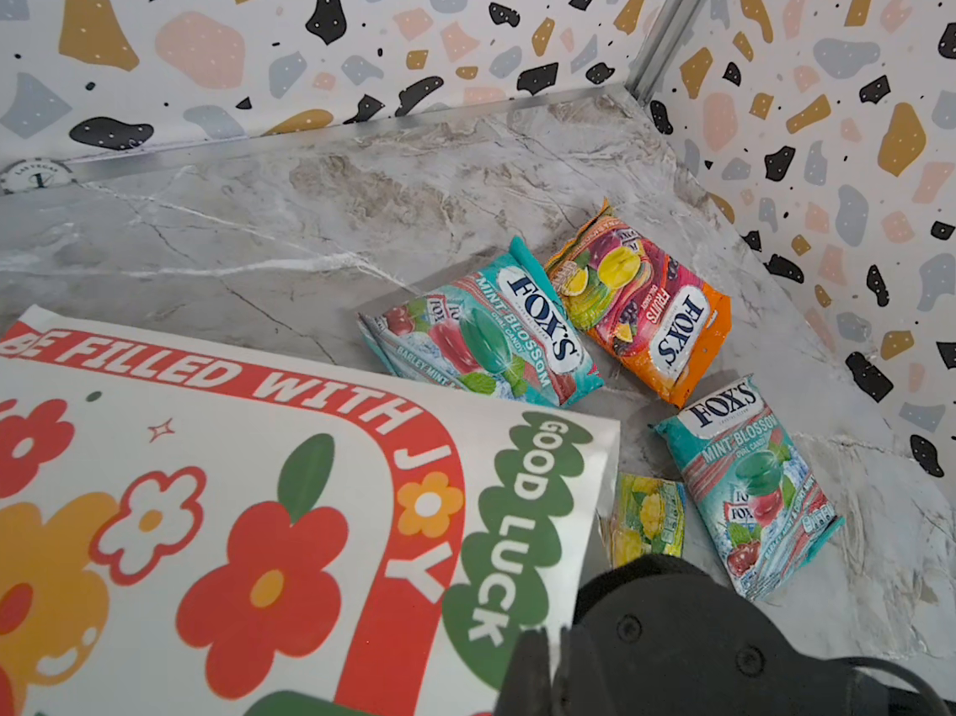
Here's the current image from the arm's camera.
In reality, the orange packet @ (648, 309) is 16.1 cm wide.
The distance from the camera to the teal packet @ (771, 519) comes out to 44.2 cm.
